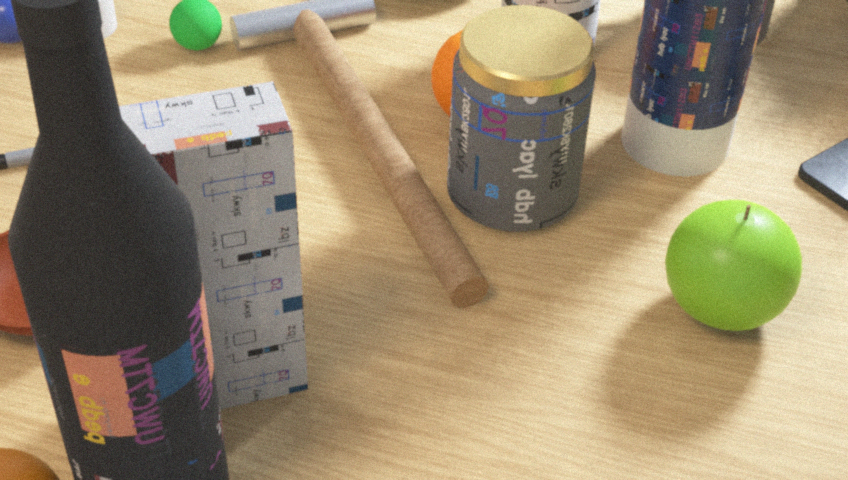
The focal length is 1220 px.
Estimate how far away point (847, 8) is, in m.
1.00
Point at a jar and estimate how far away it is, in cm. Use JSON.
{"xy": [519, 117], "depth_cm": 72.1}
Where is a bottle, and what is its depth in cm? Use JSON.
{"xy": [110, 270], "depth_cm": 48.2}
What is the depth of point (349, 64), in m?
0.89
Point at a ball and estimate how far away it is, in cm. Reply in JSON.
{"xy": [195, 24], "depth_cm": 90.5}
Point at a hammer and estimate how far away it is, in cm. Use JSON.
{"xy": [368, 129], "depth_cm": 82.8}
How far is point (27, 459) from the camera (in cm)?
58.3
